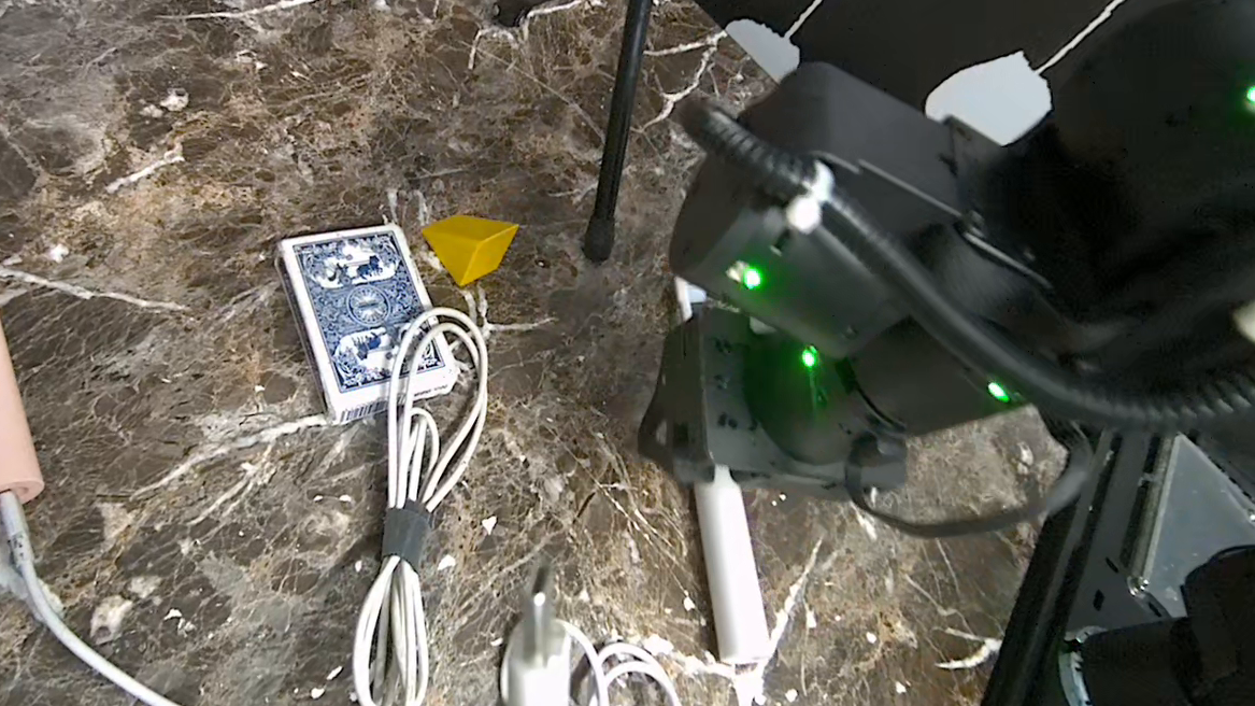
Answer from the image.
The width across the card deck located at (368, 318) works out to 6.4 cm.
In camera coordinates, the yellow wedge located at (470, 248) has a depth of 39.6 cm.
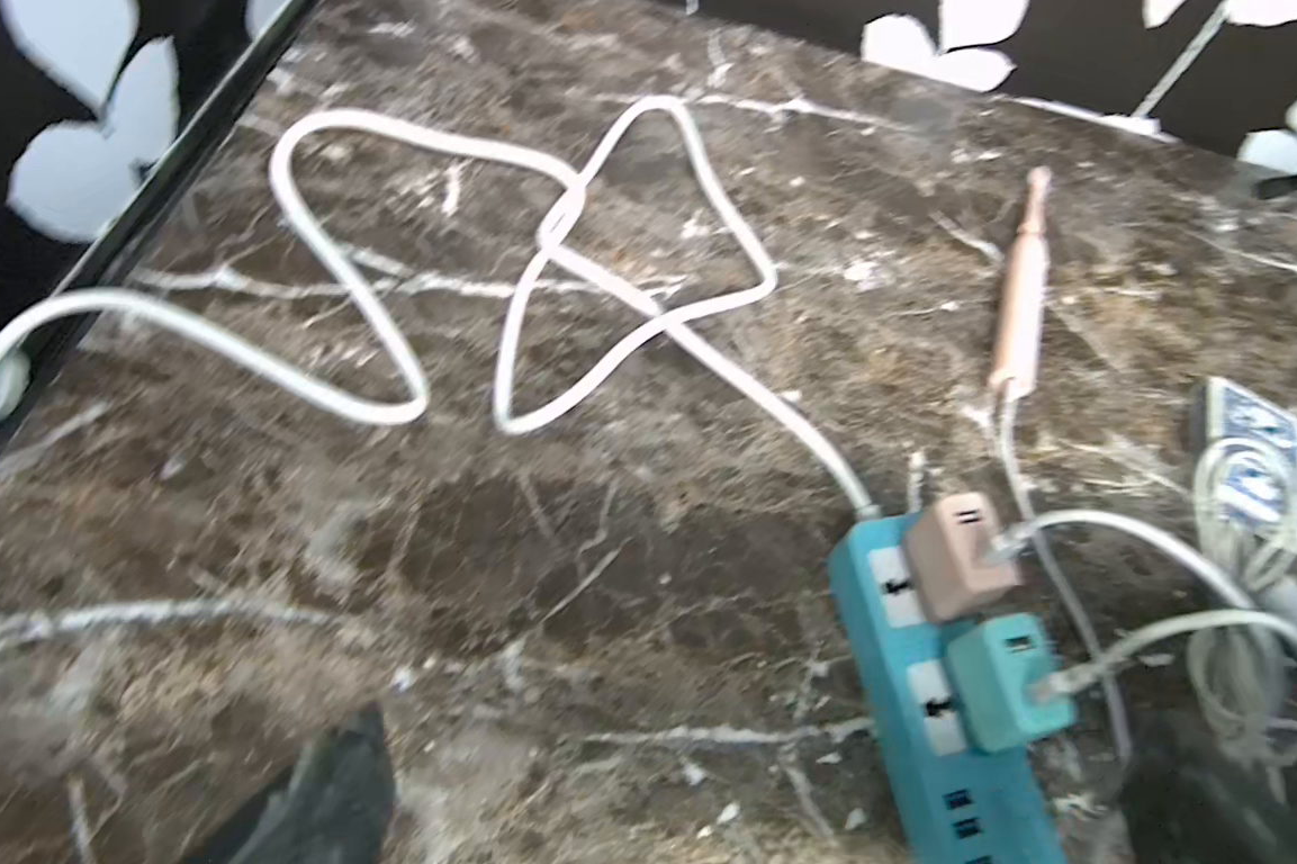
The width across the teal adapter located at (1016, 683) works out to 4.0 cm.
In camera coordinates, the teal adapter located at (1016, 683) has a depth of 28.9 cm.
